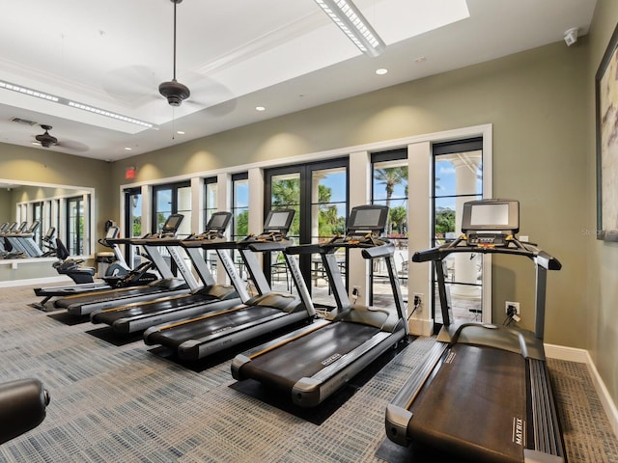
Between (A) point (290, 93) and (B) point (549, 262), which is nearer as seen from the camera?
(B) point (549, 262)

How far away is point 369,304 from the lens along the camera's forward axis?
4777 mm

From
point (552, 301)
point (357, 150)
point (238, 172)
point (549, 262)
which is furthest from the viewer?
point (238, 172)

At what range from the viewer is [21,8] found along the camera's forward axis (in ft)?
12.2

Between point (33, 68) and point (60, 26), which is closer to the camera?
point (60, 26)

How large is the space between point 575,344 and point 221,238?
4.53 metres

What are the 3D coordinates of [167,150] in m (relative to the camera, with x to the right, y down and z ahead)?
(-3.38, -1.93, 7.80)

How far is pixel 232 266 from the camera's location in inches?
193

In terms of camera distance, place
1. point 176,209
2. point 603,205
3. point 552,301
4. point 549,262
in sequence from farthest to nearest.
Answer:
1. point 176,209
2. point 552,301
3. point 603,205
4. point 549,262

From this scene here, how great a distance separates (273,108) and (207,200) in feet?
9.03

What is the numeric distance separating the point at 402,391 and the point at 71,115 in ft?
23.6

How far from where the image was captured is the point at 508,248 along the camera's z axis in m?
2.78

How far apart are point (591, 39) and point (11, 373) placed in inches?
249

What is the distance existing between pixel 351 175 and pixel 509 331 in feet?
9.16

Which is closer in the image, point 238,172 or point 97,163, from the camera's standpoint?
point 238,172

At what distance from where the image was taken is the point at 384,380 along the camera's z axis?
9.47 ft

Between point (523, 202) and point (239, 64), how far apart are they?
4.23 meters

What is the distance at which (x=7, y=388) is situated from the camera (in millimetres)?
810

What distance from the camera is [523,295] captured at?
11.8 ft

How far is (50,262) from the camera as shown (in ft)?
27.0

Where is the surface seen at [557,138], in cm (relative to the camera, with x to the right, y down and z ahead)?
(262, -98, 343)

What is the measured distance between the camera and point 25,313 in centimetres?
512

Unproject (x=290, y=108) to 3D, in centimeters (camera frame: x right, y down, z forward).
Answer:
(-31, -203, 539)
